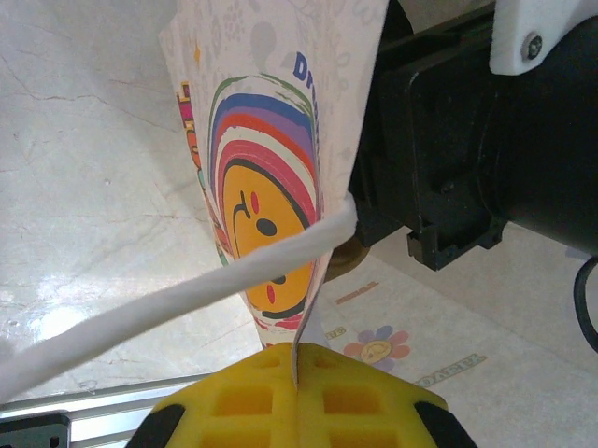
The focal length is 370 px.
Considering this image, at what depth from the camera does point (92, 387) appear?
302 millimetres

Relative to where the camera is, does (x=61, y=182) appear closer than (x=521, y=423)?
Yes

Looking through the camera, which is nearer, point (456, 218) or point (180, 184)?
point (456, 218)

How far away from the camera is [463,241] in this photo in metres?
0.114

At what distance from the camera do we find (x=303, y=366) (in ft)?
0.252

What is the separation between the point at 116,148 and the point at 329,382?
0.255m

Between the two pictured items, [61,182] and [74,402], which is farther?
[74,402]

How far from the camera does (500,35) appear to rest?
0.082m

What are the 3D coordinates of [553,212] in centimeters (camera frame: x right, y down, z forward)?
(6.6, -0.3, 9.2)

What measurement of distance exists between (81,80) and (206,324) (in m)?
0.217

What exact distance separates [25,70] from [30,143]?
0.151 feet

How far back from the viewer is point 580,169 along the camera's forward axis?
0.080 meters

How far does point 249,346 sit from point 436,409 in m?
0.317

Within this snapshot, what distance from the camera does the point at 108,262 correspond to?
284 mm

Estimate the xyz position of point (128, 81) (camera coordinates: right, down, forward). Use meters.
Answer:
(-0.118, -0.103, 0.260)

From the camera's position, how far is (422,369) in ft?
1.296

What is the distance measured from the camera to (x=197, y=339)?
332 millimetres
